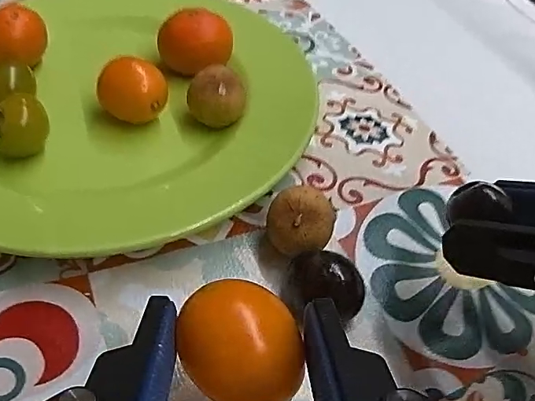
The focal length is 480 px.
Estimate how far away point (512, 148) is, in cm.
25.4
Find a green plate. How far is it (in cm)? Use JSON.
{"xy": [108, 188], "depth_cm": 19.5}
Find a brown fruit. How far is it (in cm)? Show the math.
Location: (300, 216)
Edge pixels: (266, 227), (334, 211)
Apparent size = sqrt((334 - 266)**2 + (227 - 211)**2) = 70 px
True size ~ 2.6 cm
Depth = focal length * true size / apparent size = 480 * 2.6 / 70 = 17.8 cm
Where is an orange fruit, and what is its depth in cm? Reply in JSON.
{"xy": [238, 343], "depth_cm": 10.5}
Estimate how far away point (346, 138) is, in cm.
24.1
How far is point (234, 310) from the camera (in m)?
0.110
